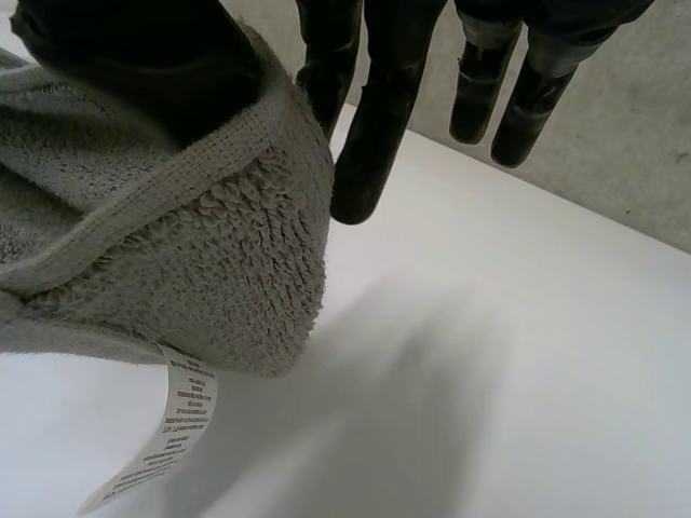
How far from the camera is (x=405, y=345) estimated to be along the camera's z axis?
0.361 metres

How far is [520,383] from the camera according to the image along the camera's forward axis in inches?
14.02

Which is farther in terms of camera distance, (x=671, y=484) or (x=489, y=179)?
(x=489, y=179)

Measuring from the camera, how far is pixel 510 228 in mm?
521

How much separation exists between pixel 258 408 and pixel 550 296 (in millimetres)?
319

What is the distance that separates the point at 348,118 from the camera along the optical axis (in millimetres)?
677

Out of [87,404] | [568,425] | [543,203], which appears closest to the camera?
[87,404]

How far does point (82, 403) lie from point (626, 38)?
688 millimetres

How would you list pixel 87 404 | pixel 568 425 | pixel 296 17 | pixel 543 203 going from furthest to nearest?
pixel 296 17 > pixel 543 203 > pixel 568 425 > pixel 87 404

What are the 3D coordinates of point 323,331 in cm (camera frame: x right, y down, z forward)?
(-1.5, 6.3, 35.4)

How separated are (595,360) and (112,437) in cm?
39.8

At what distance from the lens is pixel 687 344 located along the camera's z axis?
0.428 metres

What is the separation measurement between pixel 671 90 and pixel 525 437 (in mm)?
476

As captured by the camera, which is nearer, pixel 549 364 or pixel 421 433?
pixel 421 433

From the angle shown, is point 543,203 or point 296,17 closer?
point 543,203

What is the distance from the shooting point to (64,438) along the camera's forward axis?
0.842 ft

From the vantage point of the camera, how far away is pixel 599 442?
330mm

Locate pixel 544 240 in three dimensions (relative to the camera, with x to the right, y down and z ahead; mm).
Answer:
(248, -19, 518)

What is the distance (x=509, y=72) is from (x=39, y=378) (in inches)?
25.68

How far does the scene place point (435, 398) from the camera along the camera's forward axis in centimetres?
33.0

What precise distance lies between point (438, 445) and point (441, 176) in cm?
37.6

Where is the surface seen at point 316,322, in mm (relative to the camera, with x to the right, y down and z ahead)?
(-21, 56, 360)

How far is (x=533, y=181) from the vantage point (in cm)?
63.6
